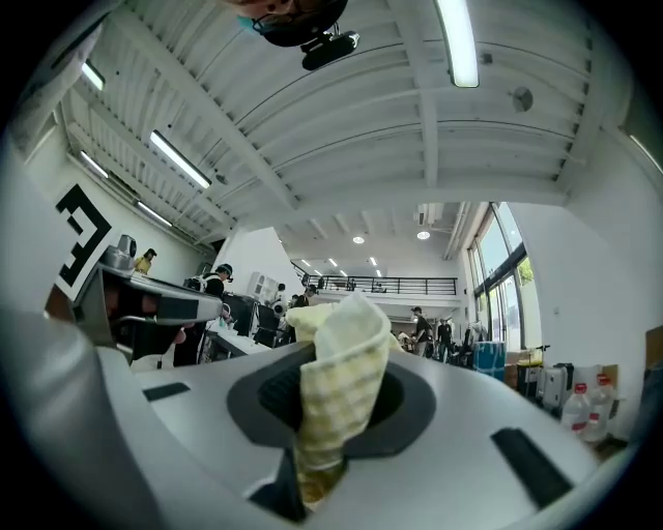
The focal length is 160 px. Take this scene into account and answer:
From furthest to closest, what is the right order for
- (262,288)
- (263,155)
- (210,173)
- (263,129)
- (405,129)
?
(262,288) > (210,173) > (263,155) > (263,129) > (405,129)

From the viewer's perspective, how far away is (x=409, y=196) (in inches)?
64.89

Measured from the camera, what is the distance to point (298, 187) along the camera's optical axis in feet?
7.175

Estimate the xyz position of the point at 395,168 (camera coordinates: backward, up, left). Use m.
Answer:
(-1.626, 1.141, -0.718)

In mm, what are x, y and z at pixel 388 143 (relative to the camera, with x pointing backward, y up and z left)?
(-1369, 1280, -574)

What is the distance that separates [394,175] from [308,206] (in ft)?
4.268

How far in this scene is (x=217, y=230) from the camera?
360.9 centimetres

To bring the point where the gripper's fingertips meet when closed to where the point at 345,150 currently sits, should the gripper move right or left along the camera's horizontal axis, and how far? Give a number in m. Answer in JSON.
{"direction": "right", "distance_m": 0.128}

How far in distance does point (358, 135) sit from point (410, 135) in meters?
0.533

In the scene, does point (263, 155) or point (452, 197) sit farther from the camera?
point (263, 155)

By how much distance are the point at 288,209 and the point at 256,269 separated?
2644mm

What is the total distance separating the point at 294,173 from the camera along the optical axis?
6.410 feet

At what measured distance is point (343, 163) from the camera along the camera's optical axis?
1.708 metres

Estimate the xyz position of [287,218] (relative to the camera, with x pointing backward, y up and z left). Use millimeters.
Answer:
(-2541, 766, 803)

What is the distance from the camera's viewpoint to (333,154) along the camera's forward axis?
1.624 meters

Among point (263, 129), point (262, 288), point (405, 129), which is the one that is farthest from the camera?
point (262, 288)

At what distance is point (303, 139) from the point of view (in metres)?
1.481

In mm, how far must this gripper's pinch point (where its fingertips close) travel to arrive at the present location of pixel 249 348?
1807

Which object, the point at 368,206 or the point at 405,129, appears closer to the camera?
the point at 405,129

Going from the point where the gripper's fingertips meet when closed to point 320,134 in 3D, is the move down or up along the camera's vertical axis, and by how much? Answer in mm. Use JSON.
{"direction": "up", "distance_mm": 1460}

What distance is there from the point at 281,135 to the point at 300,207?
109.8cm

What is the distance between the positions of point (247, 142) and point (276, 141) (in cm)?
42.1

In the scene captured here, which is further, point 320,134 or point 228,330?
point 228,330

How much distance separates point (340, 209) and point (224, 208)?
266.2 cm

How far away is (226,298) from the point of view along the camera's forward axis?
2584 mm

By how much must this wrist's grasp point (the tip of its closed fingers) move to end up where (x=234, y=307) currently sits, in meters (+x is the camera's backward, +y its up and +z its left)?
(-2.401, -0.748, 1.812)

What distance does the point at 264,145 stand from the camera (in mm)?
1559
